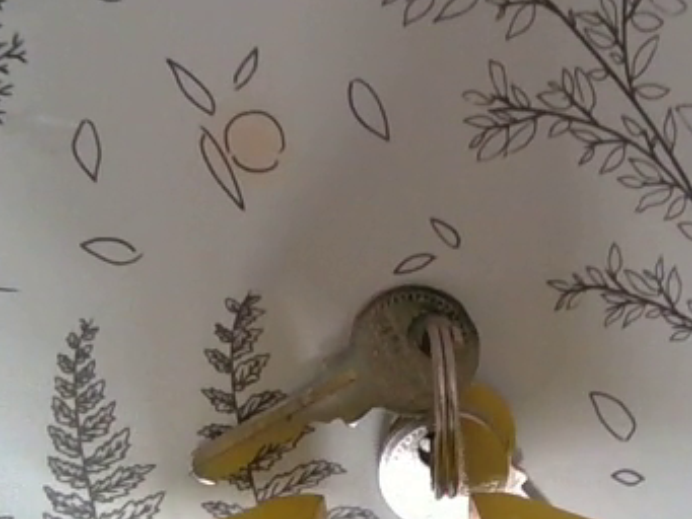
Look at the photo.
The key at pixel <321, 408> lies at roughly 0.101 meters from the camera.
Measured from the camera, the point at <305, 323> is 0.100 meters away.
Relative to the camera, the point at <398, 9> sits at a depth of 0.094 meters.
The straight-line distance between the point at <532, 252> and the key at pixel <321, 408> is 0.033 meters.
